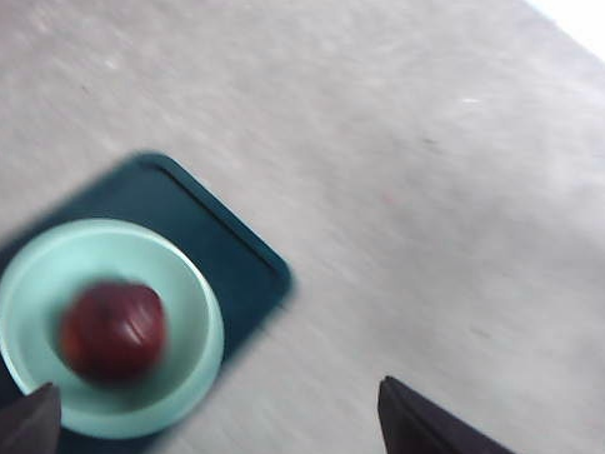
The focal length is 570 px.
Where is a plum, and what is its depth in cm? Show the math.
Location: (114, 329)
Endpoints: (59, 333), (165, 333)
Size in pixels = 165 - 59 = 106 px
Physical size ≈ 6.2 cm
Depth = focal length * physical size / size in pixels = 570 * 6.2 / 106 = 33.3 cm
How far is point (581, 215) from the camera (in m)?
0.57
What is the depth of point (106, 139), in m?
0.45
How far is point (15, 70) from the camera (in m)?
0.46
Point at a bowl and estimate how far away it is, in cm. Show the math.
Location: (189, 273)
Endpoints: (19, 251), (198, 403)
Size in pixels = sqrt((198 - 19)^2 + (403 - 251)^2) = 235 px
Physical size ≈ 13.8 cm
Depth = focal length * physical size / size in pixels = 570 * 13.8 / 235 = 33.5 cm
